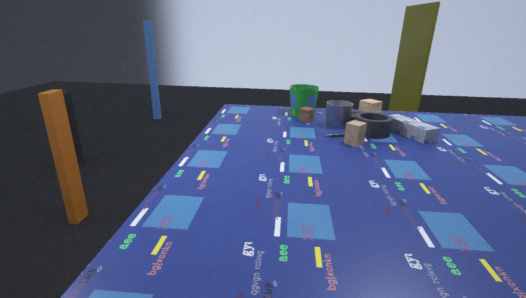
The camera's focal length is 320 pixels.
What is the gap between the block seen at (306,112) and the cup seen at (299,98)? 0.012 m
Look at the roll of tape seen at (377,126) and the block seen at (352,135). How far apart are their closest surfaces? 0.042 m
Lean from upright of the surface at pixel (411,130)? 0°
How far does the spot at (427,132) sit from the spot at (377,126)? 0.123 m
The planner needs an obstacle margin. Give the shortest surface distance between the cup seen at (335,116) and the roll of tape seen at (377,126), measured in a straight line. 0.017 m
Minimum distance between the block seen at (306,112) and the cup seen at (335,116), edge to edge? 0.041 m
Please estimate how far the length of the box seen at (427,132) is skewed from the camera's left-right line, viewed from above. 67°
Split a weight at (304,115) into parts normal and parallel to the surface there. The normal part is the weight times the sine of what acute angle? 1°
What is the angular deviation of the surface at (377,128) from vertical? 0°
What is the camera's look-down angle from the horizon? 22°
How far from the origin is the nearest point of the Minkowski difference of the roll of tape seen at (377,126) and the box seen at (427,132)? 0.016 m
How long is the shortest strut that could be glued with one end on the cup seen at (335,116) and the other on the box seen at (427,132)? 0.097 m
